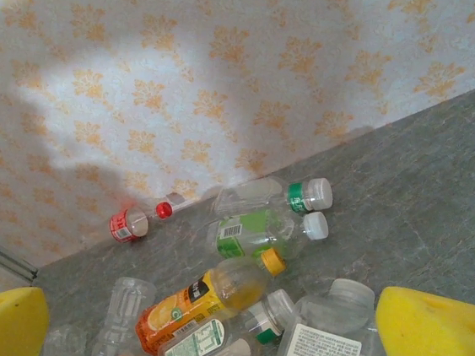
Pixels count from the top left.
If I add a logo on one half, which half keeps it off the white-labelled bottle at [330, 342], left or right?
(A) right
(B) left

B

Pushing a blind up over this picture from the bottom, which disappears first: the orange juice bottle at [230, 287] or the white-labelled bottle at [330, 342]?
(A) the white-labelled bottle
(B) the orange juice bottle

A

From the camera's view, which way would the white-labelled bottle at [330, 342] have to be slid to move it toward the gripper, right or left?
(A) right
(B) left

B

